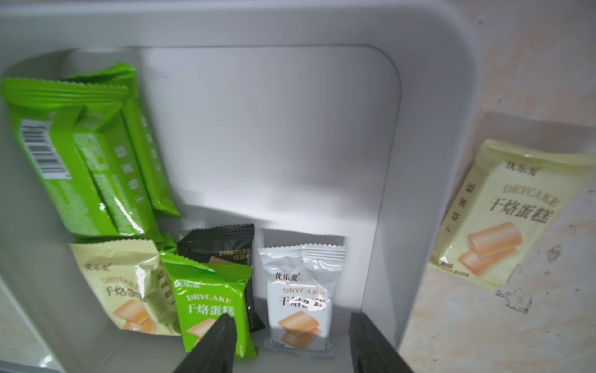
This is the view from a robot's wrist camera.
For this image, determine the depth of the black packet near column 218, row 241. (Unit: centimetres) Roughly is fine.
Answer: about 13 cm
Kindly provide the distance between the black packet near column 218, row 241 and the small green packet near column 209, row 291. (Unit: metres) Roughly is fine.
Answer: about 0.03 m
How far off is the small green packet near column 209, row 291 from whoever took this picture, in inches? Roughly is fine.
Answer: about 5 in
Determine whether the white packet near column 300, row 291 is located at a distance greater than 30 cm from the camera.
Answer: no
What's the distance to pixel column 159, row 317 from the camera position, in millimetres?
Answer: about 130 mm
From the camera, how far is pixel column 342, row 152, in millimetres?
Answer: about 114 mm
